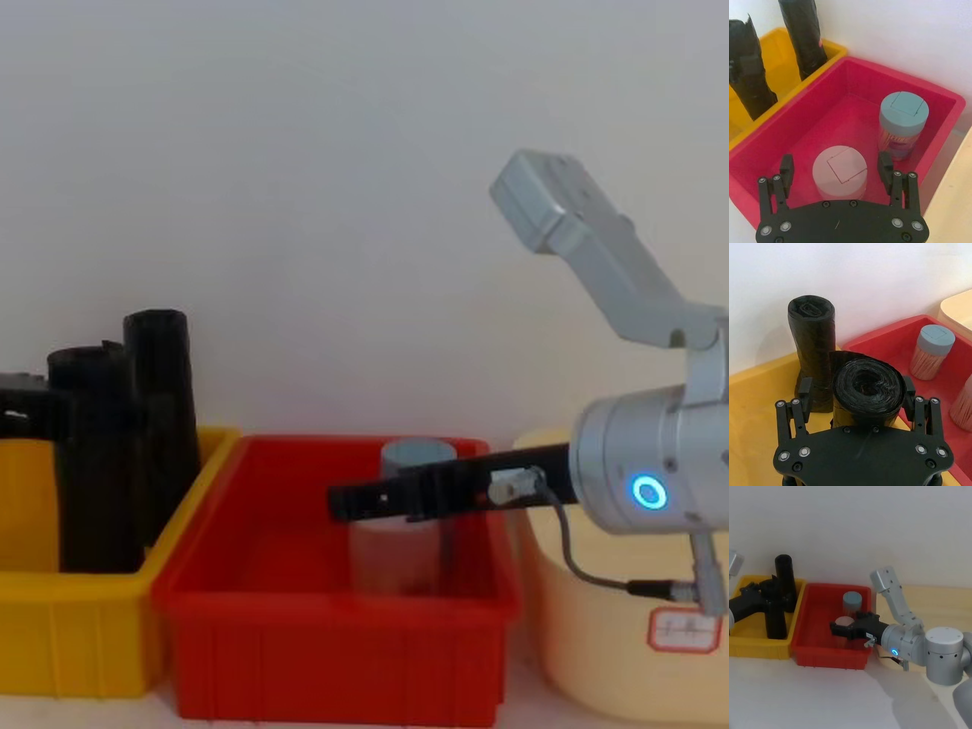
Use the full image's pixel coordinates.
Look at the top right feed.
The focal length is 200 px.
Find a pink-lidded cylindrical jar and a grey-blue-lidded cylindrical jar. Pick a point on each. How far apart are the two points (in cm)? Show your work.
Pink-lidded cylindrical jar: at (840, 172), depth ~ 17.7 cm
Grey-blue-lidded cylindrical jar: at (903, 114), depth ~ 20.4 cm
Offset in the image plane ~ 8.5 cm
Depth offset = 20.4 - 17.7 = 2.7 cm
Total distance = sqrt(offset in the image plane**2 + depth offset**2) = sqrt(8.5**2 + 2.7**2) = 8.9 cm
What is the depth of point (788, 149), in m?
0.292
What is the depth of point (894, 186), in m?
0.139
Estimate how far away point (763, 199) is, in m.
0.133
